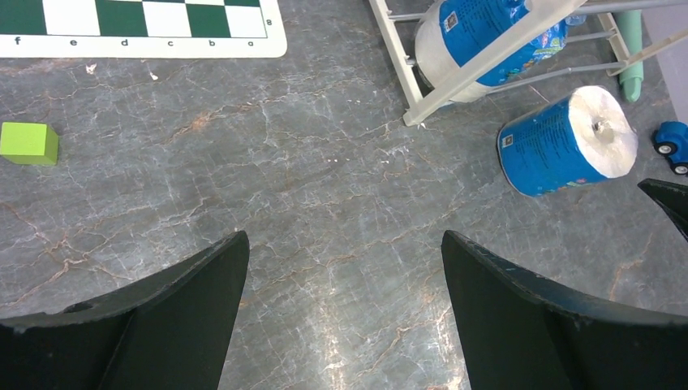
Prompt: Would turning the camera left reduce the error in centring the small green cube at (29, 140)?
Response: yes

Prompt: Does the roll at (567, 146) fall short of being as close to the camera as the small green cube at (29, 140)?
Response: yes

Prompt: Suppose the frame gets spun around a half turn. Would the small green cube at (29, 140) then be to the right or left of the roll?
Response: right

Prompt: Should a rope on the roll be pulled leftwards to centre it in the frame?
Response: yes

